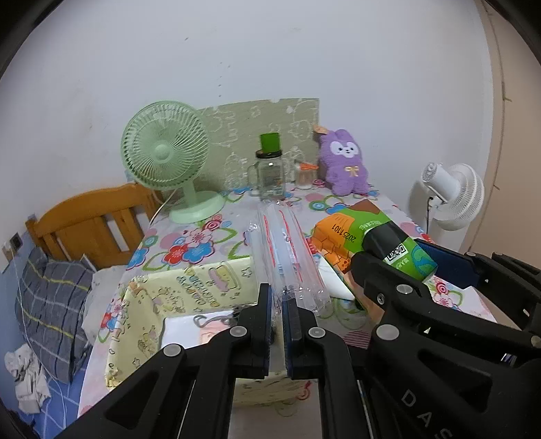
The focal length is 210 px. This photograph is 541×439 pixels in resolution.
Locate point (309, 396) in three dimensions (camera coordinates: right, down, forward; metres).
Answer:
(0.044, 0.202, 0.177)

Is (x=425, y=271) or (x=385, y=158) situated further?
(x=385, y=158)

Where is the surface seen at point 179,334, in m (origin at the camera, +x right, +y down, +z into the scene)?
(-0.133, 0.163, 0.254)

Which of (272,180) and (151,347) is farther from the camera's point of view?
(272,180)

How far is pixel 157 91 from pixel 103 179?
1.248ft

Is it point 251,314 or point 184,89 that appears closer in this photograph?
point 251,314

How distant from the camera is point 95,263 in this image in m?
0.74

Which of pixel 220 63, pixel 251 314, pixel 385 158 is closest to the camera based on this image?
pixel 251 314

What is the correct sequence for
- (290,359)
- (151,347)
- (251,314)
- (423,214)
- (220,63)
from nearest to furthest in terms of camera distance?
(290,359) < (251,314) < (151,347) < (220,63) < (423,214)

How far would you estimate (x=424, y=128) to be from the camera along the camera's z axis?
640 mm

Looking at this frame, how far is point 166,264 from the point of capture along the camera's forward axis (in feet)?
1.33

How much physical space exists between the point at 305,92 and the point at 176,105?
0.40 m

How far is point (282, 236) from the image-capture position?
0.14 metres

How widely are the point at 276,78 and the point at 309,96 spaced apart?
0.12 meters

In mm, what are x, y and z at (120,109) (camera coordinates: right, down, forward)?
(-496, -379, 502)

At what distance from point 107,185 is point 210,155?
42.9 cm

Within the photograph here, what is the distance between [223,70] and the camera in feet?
1.67

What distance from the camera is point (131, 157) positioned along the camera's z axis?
0.40 metres

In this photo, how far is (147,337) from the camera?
0.687 feet

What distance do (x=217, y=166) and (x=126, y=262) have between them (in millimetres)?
574

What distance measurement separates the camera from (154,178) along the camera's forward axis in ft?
1.42

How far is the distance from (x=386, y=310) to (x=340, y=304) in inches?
9.77

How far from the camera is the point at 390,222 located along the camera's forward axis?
12.4cm
